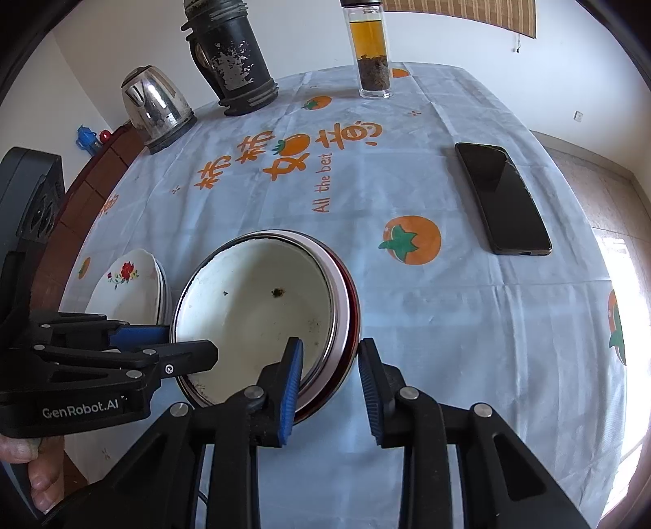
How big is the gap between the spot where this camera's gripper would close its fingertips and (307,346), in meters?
0.035

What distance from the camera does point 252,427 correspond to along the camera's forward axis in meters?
0.065

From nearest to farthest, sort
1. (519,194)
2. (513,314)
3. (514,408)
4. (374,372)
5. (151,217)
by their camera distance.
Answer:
(374,372) → (514,408) → (513,314) → (519,194) → (151,217)

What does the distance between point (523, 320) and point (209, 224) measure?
0.340m

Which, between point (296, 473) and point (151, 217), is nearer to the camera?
point (296, 473)

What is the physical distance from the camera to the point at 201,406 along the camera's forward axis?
114mm

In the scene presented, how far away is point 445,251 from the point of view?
198mm

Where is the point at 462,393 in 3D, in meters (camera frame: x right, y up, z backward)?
(0.096, -0.081, -0.146)

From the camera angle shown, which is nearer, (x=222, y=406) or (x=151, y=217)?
(x=222, y=406)

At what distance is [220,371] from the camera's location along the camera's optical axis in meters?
0.148

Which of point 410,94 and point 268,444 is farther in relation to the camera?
point 410,94

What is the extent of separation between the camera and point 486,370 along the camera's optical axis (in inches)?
5.85

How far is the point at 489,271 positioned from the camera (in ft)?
0.593

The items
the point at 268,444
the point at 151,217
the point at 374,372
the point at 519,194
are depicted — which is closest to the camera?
the point at 268,444

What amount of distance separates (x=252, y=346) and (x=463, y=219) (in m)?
0.214

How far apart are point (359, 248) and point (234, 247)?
106 mm

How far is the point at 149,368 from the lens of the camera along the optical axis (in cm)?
8.6

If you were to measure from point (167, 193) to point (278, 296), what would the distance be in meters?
0.332

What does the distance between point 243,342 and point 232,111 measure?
0.505 metres

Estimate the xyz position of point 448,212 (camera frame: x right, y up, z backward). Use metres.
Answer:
(0.116, 0.065, -0.215)

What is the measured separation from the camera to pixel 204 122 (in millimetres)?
471

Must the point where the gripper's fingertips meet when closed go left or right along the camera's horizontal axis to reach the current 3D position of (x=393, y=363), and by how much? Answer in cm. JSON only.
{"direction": "right", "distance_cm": 4.5}

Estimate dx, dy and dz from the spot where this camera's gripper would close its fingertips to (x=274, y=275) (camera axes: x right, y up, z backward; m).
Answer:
(-0.039, 0.040, -0.043)

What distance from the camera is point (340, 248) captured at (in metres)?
0.219

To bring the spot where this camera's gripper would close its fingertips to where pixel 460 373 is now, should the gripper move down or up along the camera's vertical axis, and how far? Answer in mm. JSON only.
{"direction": "down", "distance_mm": 31}

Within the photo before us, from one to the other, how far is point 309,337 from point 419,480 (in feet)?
0.415

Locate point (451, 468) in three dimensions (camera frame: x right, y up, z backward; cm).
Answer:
(8.6, -13.2, -12.2)
